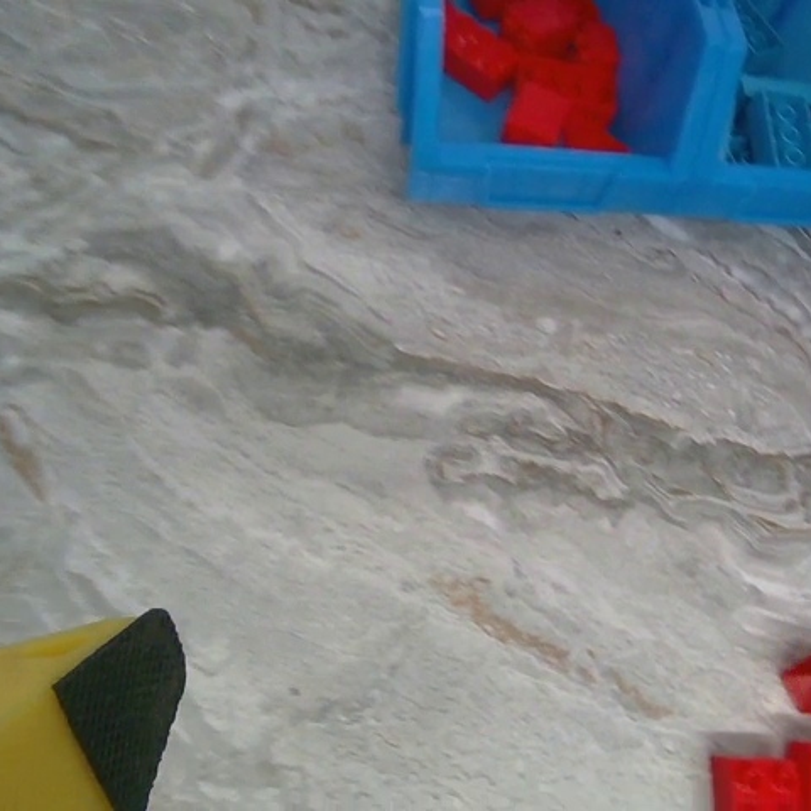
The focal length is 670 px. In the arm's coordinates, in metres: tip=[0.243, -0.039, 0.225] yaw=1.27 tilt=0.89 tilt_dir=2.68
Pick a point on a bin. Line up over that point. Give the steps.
Bin: at (615, 183)
Going straight down, the gripper lands at: (402, 691)
Offset right in the image ≈ 0.099 m
Offset up in the image ≈ 0.255 m
Image right, in the arm's axes = (cos(yaw), sin(yaw)) = (cos(1.27), sin(1.27)) = (0.296, 0.955)
Image up, in the arm's axes = (-sin(yaw), cos(yaw)) = (-0.955, 0.296)
Move = offset right * image right + offset up * image up = 0.099 * (0.296, 0.955) + 0.255 * (-0.955, 0.296) = (-0.214, 0.170) m
Target = tip + move = (0.243, -0.039) + (-0.214, 0.170) = (0.029, 0.131) m
Distance to move = sqrt((-0.214)^2 + 0.170^2) = 0.273 m
Lined up already (within 0.02 m)? 0.273 >= 0.02, so no
